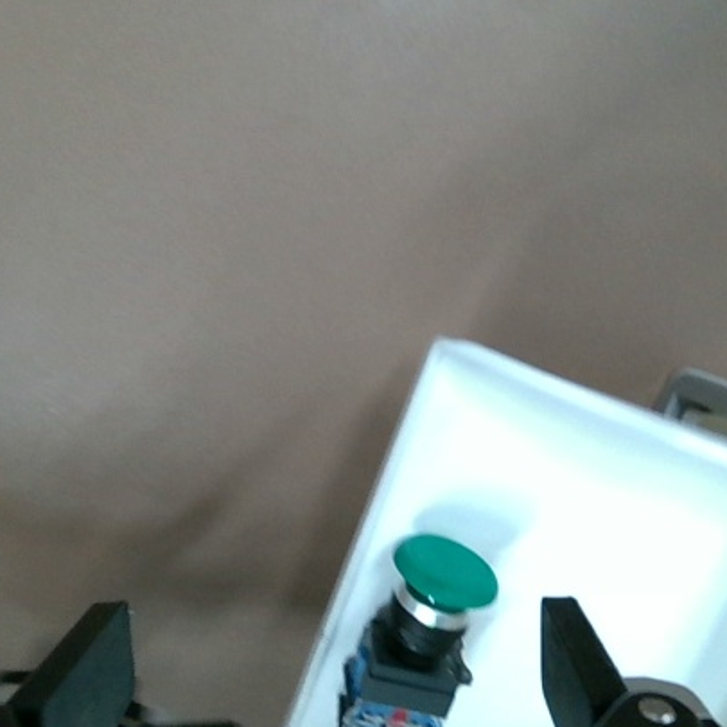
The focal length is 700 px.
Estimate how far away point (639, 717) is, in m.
0.102
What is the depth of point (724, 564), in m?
0.262
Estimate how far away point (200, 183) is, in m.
0.303
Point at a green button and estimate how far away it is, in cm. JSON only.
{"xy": [446, 575], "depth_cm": 23.4}
